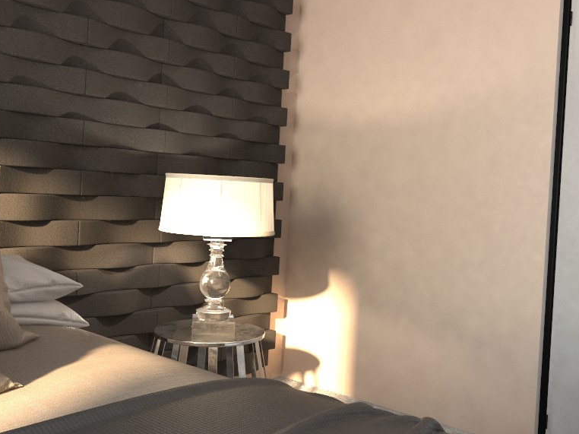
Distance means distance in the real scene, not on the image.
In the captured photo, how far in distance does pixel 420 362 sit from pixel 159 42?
1.90 metres

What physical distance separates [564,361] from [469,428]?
0.55m

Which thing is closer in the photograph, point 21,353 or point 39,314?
point 21,353

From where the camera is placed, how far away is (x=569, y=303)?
2778mm

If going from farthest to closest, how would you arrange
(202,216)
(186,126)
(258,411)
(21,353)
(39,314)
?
(186,126) > (202,216) > (39,314) > (21,353) > (258,411)

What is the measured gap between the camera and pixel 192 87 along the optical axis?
10.1ft

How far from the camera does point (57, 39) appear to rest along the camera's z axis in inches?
102

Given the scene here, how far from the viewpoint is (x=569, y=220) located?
278 centimetres

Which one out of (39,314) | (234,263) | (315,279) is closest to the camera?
(39,314)

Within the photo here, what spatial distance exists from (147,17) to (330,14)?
111cm

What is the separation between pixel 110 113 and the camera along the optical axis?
9.11ft

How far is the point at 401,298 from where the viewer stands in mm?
3278

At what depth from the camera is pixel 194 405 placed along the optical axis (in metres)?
1.34

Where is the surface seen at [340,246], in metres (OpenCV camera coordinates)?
(0.27, 0.16, 3.53)

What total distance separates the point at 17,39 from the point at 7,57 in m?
0.07

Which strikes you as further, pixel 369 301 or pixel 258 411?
pixel 369 301

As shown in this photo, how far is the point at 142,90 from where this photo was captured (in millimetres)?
2899

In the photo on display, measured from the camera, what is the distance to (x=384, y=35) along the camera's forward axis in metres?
3.34

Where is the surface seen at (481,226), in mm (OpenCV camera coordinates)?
(871, 42, 2990)

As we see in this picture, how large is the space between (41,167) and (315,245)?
1564mm

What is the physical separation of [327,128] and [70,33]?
145 cm

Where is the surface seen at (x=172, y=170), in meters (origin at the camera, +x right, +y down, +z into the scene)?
(-0.53, -0.21, 3.06)

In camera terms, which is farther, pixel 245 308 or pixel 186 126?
pixel 245 308
